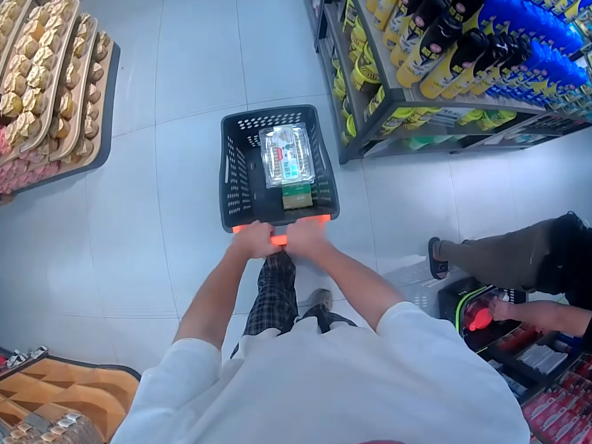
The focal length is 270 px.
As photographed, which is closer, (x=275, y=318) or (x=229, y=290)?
(x=229, y=290)

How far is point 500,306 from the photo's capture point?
803 millimetres

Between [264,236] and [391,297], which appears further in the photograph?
[264,236]

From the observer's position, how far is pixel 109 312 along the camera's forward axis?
1410 millimetres

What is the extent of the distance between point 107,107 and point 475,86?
1974 mm

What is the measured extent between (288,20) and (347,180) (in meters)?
1.139

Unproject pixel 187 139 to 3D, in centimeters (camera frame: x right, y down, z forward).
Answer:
(-62.9, -47.9, 145.5)

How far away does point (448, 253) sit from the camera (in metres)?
1.420

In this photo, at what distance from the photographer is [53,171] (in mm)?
1270

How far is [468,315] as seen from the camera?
127.7 cm

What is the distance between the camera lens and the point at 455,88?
59.5 centimetres

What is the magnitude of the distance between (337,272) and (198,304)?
0.859 ft

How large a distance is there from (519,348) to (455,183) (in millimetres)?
1140

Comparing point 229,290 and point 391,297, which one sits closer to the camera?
point 391,297

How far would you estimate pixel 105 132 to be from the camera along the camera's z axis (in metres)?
1.370

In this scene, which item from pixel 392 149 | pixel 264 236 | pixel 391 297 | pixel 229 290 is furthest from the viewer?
pixel 392 149

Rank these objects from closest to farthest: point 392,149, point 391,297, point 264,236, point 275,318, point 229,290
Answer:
point 391,297 → point 229,290 → point 264,236 → point 275,318 → point 392,149

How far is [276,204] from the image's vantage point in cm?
136.6

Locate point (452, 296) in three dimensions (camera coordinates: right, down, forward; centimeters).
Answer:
(95.5, 45.9, 142.7)

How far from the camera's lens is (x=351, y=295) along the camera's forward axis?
0.466 meters

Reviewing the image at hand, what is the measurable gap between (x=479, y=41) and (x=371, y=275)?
0.545m

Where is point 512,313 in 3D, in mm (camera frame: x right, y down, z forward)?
(837, 361, 761)

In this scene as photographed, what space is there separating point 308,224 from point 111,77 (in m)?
1.832
